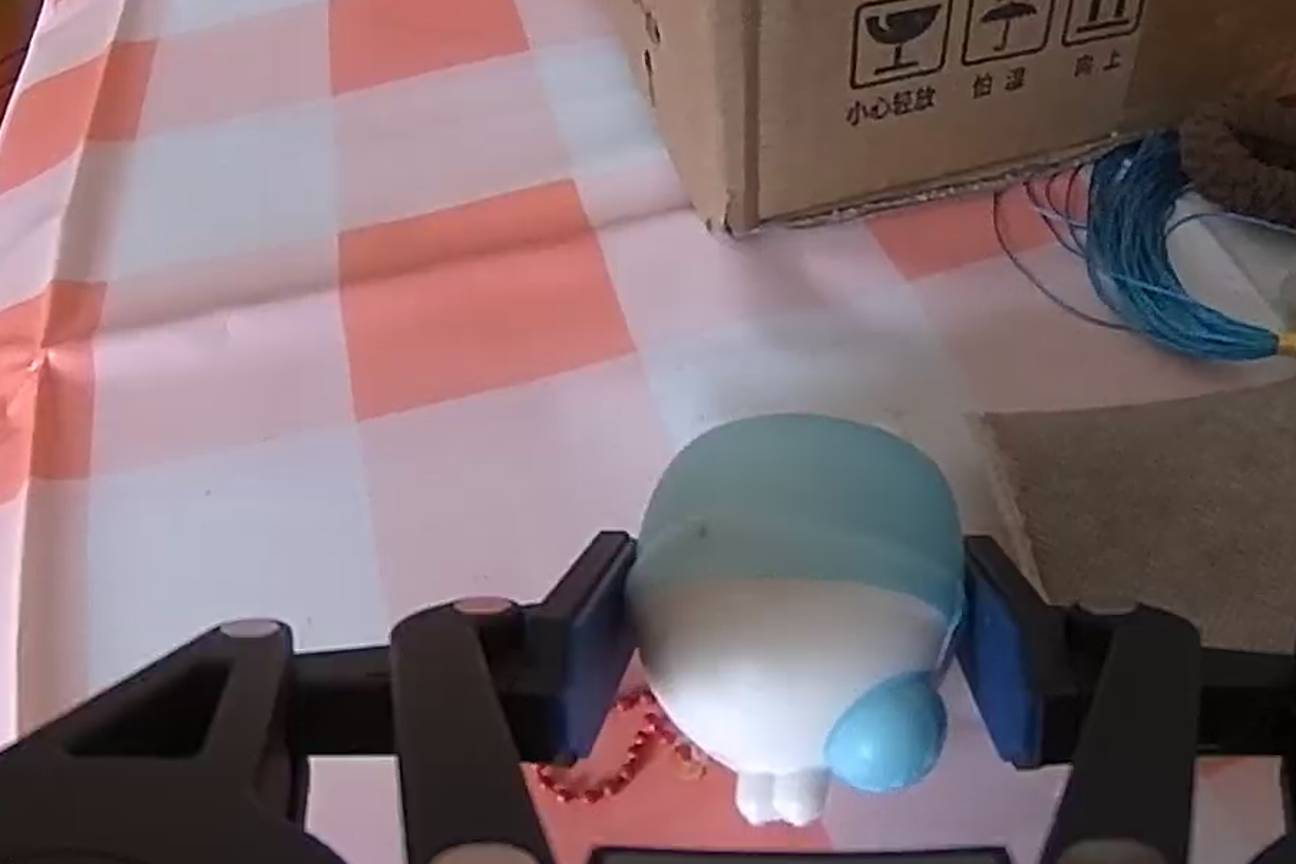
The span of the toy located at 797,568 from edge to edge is 4 cm.
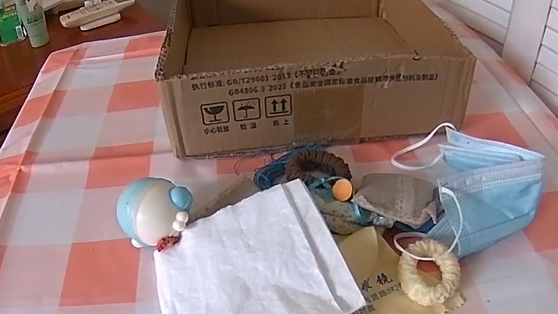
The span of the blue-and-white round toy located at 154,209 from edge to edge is 5 cm.
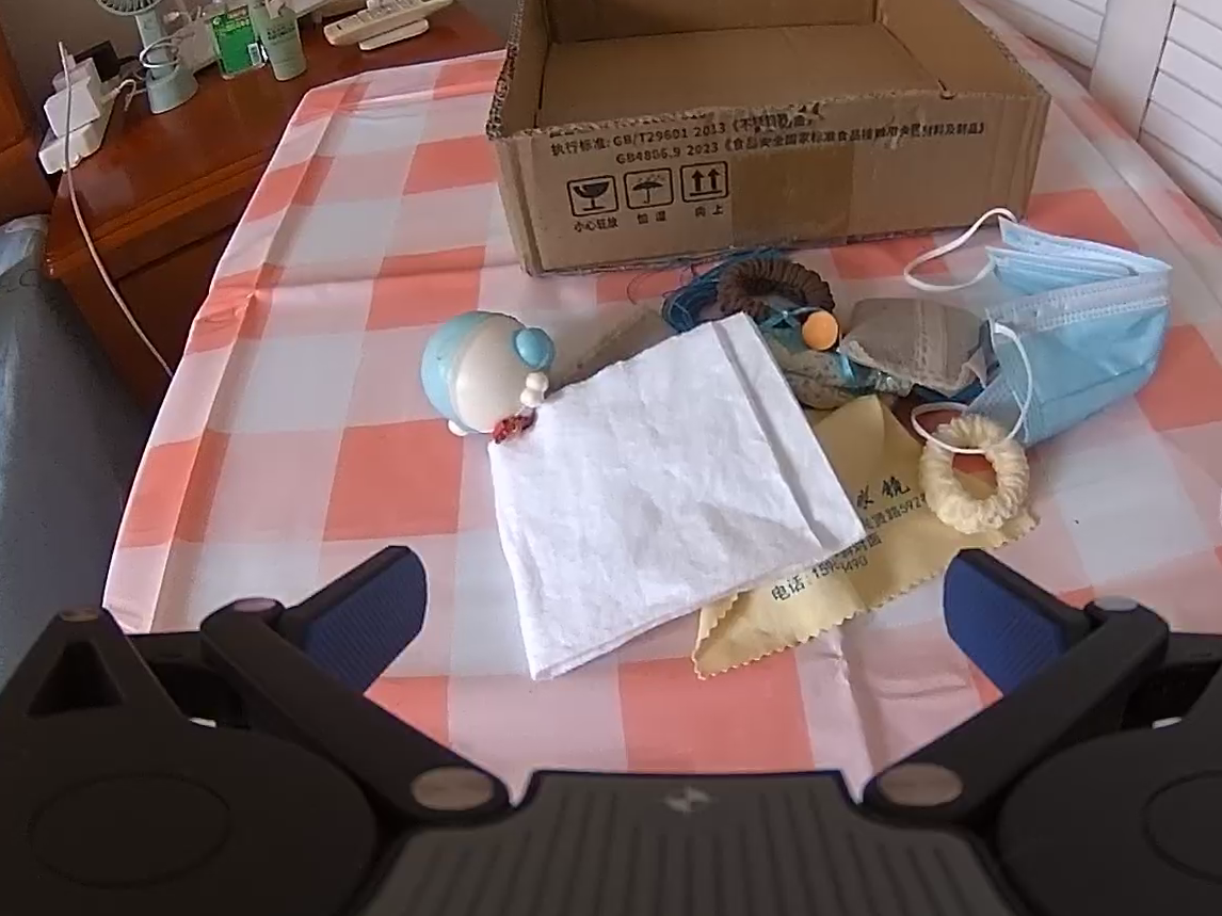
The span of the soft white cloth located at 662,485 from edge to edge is 11 cm.
